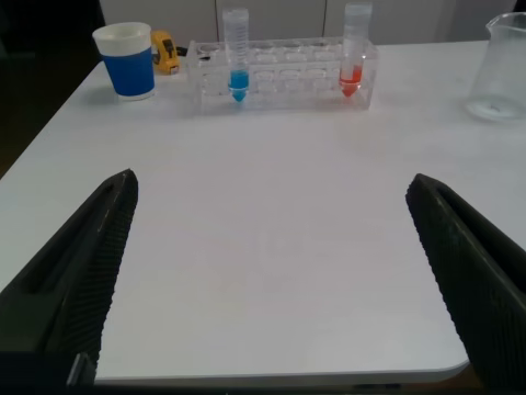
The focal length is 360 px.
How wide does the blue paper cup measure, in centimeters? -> 6.2
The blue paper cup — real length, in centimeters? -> 10.6
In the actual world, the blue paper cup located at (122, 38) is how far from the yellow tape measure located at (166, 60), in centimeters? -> 13.2
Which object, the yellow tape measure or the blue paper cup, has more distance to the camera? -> yellow tape measure
